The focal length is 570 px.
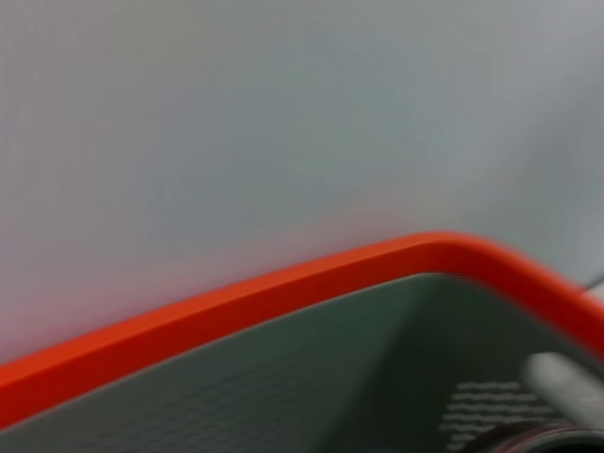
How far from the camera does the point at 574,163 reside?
0.47 meters

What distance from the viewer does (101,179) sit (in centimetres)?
21.0

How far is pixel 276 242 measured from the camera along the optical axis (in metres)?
0.29

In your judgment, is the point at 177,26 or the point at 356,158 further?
the point at 356,158

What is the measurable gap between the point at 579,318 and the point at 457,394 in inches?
3.83

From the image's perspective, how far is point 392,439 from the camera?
390 millimetres

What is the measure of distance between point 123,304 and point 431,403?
215mm

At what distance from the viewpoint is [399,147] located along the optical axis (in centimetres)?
30.4

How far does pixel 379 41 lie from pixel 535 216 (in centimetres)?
27.2

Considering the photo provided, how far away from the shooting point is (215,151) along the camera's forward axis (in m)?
0.23

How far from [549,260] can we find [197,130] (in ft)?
1.39

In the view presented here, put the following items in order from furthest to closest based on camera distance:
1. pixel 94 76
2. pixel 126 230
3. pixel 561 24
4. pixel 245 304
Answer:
pixel 561 24 → pixel 245 304 → pixel 126 230 → pixel 94 76

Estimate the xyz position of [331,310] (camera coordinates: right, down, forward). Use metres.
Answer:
(0.019, 0.043, 0.307)

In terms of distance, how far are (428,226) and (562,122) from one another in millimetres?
137

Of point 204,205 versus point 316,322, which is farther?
point 316,322

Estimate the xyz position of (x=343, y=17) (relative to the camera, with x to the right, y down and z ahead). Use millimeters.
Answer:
(20, -87, 237)

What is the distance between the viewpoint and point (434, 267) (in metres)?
0.32

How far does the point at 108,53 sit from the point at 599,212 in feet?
1.68

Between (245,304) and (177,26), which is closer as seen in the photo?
(177,26)

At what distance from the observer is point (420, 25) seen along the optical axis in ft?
0.87

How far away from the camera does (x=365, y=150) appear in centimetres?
28.8

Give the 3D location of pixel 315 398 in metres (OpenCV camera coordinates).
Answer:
(0.012, 0.101, 0.347)

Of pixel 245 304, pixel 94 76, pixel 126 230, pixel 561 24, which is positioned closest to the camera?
pixel 94 76
